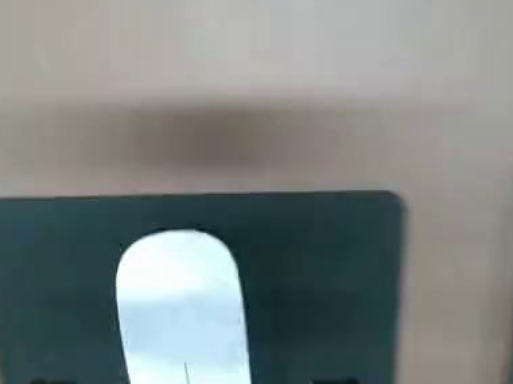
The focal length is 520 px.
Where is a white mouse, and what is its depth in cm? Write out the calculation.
Pixel: (181, 313)
Endpoints: (123, 344), (246, 329)
Apparent size = √((246 - 123)² + (344 - 329)²) = 124 px
Actual size ≈ 5.5 cm
Depth = focal length × actual size / apparent size = 520 × 5.5 / 124 = 23.1 cm
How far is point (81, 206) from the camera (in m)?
0.24
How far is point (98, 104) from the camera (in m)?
0.23
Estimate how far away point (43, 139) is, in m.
0.23
